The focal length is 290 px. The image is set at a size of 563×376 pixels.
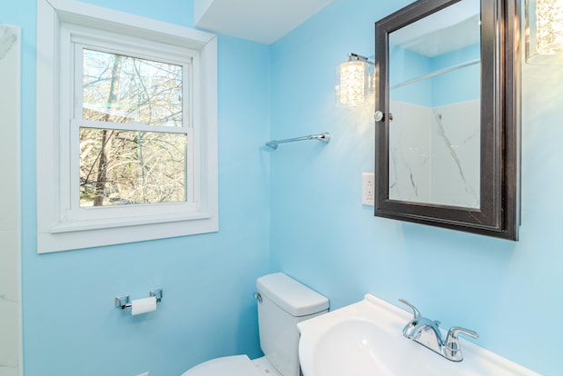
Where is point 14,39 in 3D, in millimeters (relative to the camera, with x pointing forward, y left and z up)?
(1192, 1087, 606)

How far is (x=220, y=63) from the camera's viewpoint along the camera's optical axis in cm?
167

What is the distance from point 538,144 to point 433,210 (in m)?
0.29

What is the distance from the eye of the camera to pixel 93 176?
1482 mm

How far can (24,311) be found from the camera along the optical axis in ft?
4.12

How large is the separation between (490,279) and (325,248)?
0.71 metres

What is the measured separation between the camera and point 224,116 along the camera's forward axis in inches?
66.9

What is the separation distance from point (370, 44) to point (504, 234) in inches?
33.0

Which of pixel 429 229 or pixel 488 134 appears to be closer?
pixel 488 134

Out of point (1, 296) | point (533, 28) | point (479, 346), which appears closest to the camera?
point (533, 28)

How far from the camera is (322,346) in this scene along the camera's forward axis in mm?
921

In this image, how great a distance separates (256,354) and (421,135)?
1640 millimetres

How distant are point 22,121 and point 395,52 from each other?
152cm

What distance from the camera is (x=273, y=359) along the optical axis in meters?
1.48

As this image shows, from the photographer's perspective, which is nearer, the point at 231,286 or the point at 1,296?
the point at 1,296

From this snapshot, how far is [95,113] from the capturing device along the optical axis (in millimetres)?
1484

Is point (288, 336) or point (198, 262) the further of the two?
point (198, 262)

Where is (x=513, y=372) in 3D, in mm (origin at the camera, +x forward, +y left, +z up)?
(748, -597, -475)

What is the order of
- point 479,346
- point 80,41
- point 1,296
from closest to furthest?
point 479,346
point 1,296
point 80,41

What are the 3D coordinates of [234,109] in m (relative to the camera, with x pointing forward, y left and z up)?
(1.73, 0.28, 0.47)

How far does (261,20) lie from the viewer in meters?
1.53

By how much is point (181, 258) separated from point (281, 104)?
3.43ft

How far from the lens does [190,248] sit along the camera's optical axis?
1.62 meters
